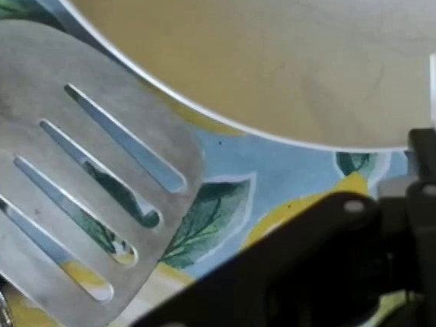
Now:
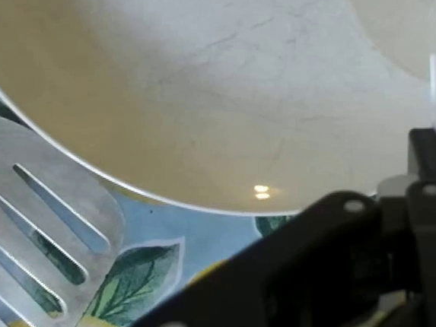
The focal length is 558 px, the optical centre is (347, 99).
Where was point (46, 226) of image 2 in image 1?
[109, 159]
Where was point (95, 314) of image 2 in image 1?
[153, 256]
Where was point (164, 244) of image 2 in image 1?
[233, 180]
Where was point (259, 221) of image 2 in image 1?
[341, 157]
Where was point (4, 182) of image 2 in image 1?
[55, 105]
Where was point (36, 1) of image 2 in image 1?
out of view
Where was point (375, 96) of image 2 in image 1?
out of view
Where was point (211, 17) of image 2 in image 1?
out of view
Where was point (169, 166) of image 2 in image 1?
[257, 92]
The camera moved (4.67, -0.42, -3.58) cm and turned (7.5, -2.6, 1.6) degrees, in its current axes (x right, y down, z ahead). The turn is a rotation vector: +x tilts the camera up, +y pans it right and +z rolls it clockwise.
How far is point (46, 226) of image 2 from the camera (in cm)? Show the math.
In image 1: (109, 159)
Lens distortion: small
Corrected for the turn = (109, 159) rotated by (-7.5, 2.6, -1.6) degrees = (136, 239)
Disparity in x = 136 - 46 = 90 px
Pixels from centre = 136 - 347 = -211 px
Depth = (focal length * move right - pixels from centre * move ahead) / disparity = (558 * 4.67 - (-211) * (-3.58)) / 90 = (2605.86 - 755.38) / 90 = 1850.48 / 90 = 20.6 cm
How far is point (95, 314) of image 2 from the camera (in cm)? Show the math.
In image 1: (153, 256)
Lens distortion: small
Corrected for the turn = (153, 256) rotated by (-7.5, 2.6, -1.6) degrees = (178, 341)
Disparity in x = 178 - 95 = 83 px
Pixels from centre = 178 - 347 = -169 px
Depth = (focal length * move right - pixels from centre * move ahead) / disparity = (558 * 4.67 - (-169) * (-3.58)) / 83 = (2605.86 - 605.02) / 83 = 2000.84 / 83 = 24.1 cm
